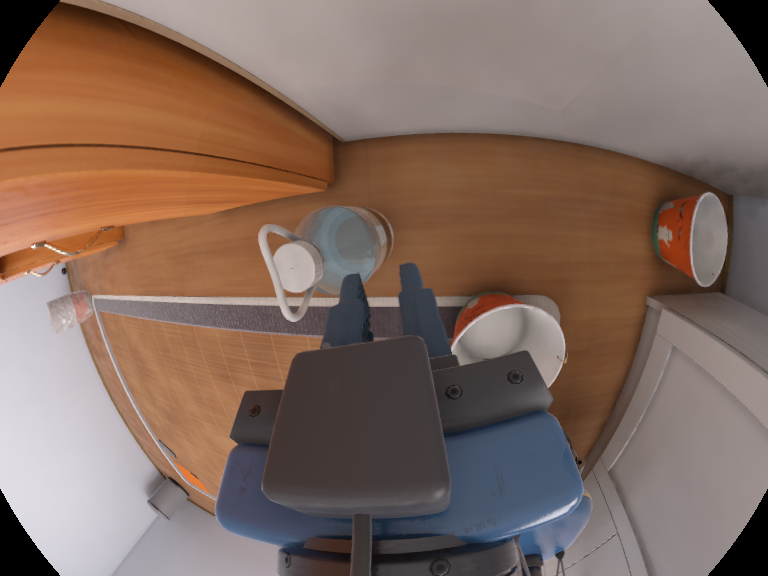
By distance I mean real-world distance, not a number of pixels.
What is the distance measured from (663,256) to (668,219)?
3.40 inches

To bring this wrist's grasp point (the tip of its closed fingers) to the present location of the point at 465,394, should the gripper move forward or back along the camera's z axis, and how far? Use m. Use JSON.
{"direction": "back", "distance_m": 0.096}

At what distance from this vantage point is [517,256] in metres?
0.413

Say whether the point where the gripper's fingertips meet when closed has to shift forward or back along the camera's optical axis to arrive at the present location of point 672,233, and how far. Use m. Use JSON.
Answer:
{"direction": "forward", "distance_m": 0.106}

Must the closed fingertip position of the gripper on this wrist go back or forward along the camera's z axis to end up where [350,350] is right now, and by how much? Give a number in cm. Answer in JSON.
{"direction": "back", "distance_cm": 10.3}

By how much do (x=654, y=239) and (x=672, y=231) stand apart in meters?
0.071

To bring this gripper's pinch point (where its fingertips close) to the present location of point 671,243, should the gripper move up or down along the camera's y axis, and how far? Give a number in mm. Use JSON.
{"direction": "up", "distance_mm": 85}

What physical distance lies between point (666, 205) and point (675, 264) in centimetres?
12.2

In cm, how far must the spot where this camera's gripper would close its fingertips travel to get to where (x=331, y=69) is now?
19.7

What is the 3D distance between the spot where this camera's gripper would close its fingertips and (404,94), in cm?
22.8

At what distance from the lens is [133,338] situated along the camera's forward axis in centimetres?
71.4

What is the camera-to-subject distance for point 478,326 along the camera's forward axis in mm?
449

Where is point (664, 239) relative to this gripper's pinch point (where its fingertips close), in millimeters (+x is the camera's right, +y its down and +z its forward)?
(555, -96, 135)

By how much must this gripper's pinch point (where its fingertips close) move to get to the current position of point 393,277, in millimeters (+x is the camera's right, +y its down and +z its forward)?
(17, -19, 304)

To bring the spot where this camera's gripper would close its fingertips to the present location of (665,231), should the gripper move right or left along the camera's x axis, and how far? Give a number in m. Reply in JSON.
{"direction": "right", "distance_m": 0.551}

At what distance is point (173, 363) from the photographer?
26.54 inches

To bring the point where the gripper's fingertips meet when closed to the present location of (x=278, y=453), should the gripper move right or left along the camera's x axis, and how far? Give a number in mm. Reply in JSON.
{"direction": "left", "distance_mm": 18}

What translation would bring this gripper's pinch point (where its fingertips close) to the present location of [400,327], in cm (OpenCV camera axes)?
(3.1, 7.4, 32.5)

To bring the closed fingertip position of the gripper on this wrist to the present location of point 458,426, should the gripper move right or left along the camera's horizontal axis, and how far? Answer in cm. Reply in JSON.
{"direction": "right", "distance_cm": 1.8}

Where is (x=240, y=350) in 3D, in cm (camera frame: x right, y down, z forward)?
(-36.2, 15.8, 57.7)
